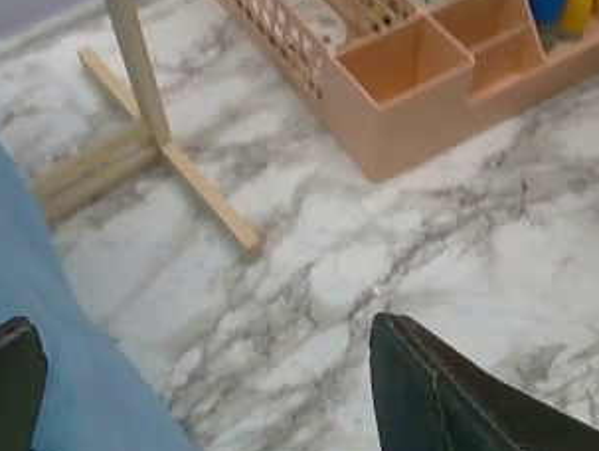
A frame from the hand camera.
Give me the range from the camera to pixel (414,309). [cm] Approximately 55.2 cm.
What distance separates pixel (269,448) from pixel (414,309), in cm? Approximately 14.1 cm.
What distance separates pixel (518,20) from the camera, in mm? Approximately 622 mm.
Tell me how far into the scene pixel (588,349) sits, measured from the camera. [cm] Approximately 52.9 cm.
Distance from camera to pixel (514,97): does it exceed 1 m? No.
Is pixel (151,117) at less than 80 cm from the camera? Yes.
